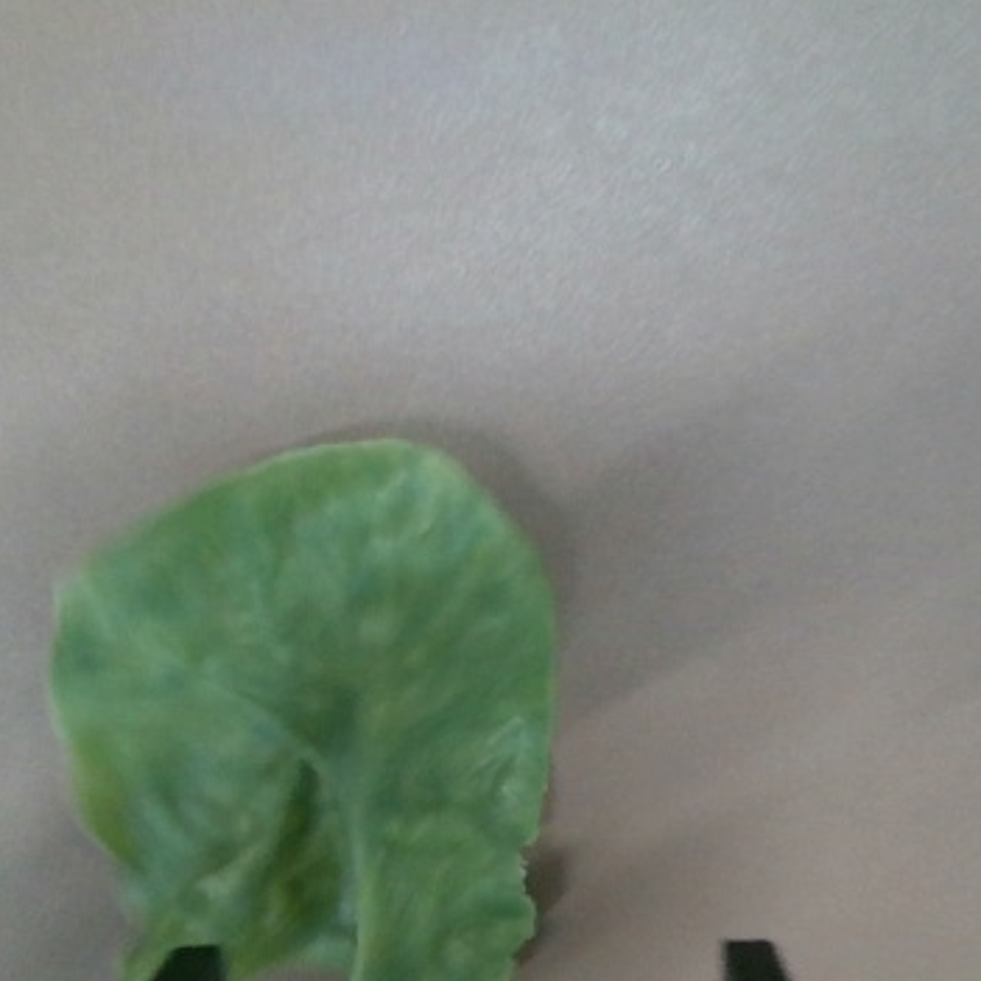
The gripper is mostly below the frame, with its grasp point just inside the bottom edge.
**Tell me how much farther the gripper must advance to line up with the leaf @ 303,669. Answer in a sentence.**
The forward distance from the fingertips along the tool axis to the leaf @ 303,669 is 36 millimetres.

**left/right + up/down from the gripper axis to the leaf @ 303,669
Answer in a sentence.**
It's 33 millimetres to the left and 40 millimetres up in the gripper's frame.

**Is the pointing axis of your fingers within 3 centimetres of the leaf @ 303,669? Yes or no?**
no

